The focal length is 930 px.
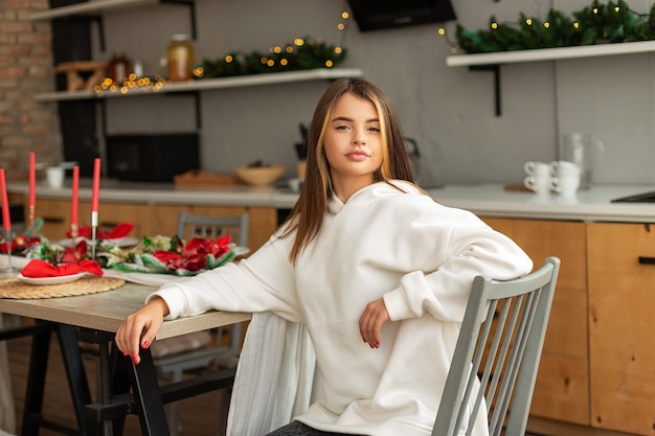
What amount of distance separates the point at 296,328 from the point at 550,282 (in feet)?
2.03

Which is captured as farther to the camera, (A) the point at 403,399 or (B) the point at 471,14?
(B) the point at 471,14

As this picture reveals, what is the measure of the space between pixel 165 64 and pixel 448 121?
1.73 meters

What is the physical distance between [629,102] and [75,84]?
333 centimetres

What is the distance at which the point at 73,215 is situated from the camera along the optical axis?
2541 millimetres

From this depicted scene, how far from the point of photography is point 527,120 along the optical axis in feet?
12.5

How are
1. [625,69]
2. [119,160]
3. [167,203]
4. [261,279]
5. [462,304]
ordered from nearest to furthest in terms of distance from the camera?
1. [462,304]
2. [261,279]
3. [625,69]
4. [167,203]
5. [119,160]

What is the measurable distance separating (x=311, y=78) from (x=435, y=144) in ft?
2.13

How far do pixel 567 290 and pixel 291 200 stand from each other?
125 cm

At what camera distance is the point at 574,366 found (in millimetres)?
3082

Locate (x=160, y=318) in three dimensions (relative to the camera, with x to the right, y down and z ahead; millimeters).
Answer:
(-326, 196, 1817)

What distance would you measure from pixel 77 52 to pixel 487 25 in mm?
2946

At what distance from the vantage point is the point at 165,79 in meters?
5.02

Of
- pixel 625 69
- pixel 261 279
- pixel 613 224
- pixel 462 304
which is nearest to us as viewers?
pixel 462 304

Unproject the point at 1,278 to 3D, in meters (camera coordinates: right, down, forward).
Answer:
(-0.85, 0.16, 2.42)

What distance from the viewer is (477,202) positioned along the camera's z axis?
126 inches

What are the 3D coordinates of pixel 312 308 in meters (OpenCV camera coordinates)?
(-0.03, 0.18, 1.89)

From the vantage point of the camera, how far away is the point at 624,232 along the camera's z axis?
2902 mm

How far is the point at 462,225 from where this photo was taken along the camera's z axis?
5.65 ft

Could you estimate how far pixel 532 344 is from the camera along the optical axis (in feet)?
5.65

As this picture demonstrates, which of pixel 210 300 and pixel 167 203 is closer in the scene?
pixel 210 300

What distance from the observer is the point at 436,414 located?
160 cm

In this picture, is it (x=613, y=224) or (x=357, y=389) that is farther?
(x=613, y=224)
